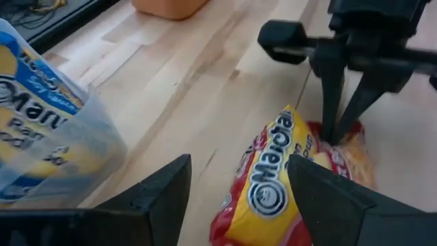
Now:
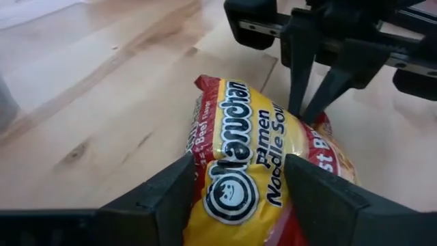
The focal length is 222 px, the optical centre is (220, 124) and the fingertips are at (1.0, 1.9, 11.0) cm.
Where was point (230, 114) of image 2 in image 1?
[274, 141]
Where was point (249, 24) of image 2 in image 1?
[282, 49]
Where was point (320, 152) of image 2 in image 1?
[338, 166]
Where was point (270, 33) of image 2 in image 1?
[302, 54]
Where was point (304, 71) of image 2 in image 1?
[334, 90]
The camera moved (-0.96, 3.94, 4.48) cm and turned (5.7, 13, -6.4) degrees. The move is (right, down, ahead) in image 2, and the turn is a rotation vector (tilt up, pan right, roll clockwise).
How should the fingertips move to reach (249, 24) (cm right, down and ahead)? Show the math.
Same point in image 1: (282, 49)
Lens distortion: small
Without the rotation = (282, 49) rotated by (-5.7, -13, 6.4) degrees = (235, 79)
Shift in y = 79 - 24 = 55 px
Pixels from centre = 79 - 124 = -45 px
Depth = (focal length * move down - pixels from centre * move ahead) / shift = (222 * 3.94 - (-45) * 4.48) / 55 = (874.68 - (-201.6)) / 55 = 1076.28 / 55 = 19.6 cm
Right of the camera ~ 2.6 cm
Down from the camera ~ -9.0 cm
From the fingertips = (right, down, depth) - fingertips = (2.6, -9.0, 19.6) - (1.0, 1.9, 11.0) = (1.6, -10.9, 8.6) cm
Would the fingertips close on that exact spot? no
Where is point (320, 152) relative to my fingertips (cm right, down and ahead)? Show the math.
Same point in image 1: (338, 166)
Lens distortion: small
Without the rotation = (338, 166) rotated by (-5.7, -13, 6.4) degrees = (276, 194)
Shift in x = 276 - 320 = -44 px
Pixels from centre = 276 - 220 = 56 px
Depth = (focal length * move right - pixels from centre * move ahead) / shift = (222 * (-0.96) - 56 * 4.48) / (-44) = (-213.12 - 250.88) / (-44) = -464 / (-44) = 10.5 cm
Right of the camera = (x - centre x) * depth / focal length = (320 - 220) * 10.5 / 222 = 4.7 cm
Down from the camera = (y - centre y) * depth / focal length = (152 - 124) * 10.5 / 222 = 1.3 cm
From the fingertips = (right, down, depth) - fingertips = (4.7, 1.3, 10.5) - (1.0, 1.9, 11.0) = (3.7, -0.6, -0.5) cm
Would the fingertips close on that exact spot? maybe
